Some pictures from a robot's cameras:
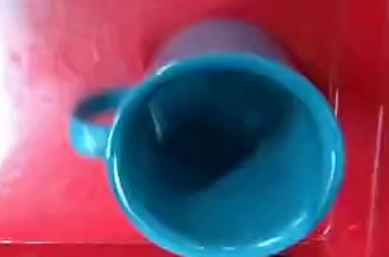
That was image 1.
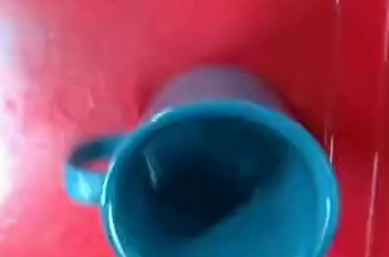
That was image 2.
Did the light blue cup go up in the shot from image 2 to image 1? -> yes
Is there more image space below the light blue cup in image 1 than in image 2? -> yes
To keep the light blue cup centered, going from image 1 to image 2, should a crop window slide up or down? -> down
